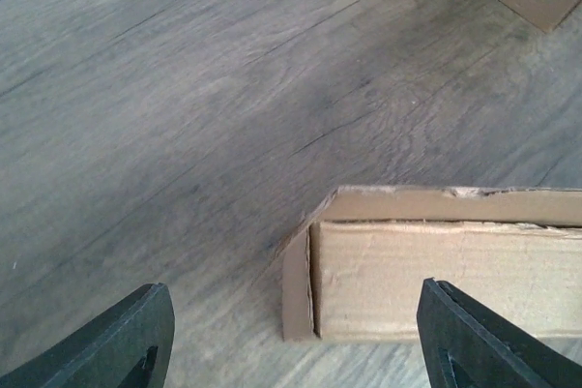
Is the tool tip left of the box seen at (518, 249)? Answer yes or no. yes
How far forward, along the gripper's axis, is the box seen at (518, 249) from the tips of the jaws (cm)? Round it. about 6 centimeters
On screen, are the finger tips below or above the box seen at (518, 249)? below
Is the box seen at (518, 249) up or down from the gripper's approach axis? down
